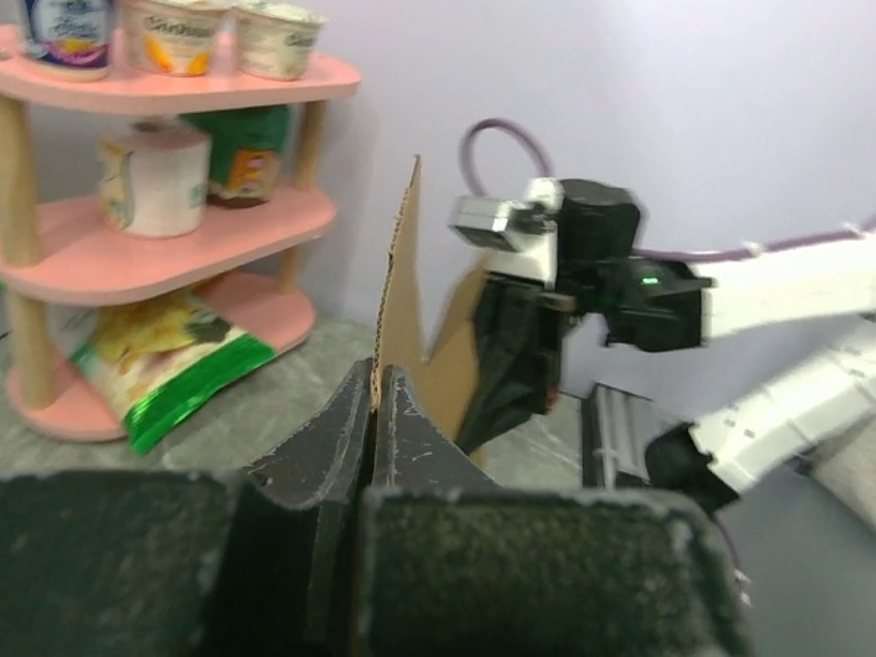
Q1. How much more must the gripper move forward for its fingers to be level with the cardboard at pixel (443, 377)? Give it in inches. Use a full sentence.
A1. Counting only the direction the gripper points, the cardboard at pixel (443, 377) is ahead of the jaw tips by 4.1 in.

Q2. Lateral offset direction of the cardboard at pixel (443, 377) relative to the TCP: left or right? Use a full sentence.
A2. With respect to the fingers, the cardboard at pixel (443, 377) is located on the right.

